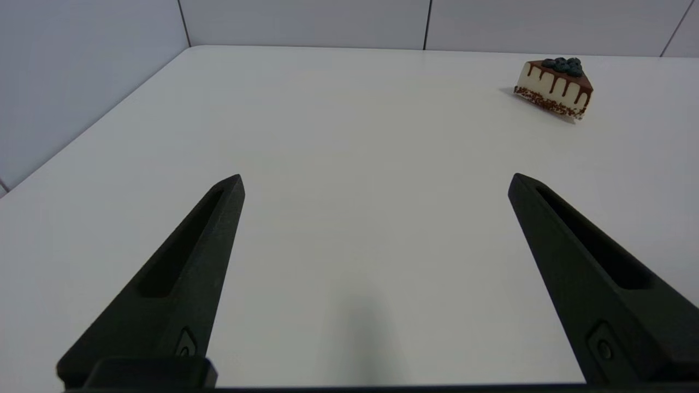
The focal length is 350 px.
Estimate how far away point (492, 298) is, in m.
0.216
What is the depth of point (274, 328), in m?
0.198
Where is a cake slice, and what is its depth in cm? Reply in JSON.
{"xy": [554, 85], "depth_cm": 41.3}
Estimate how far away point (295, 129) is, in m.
0.379
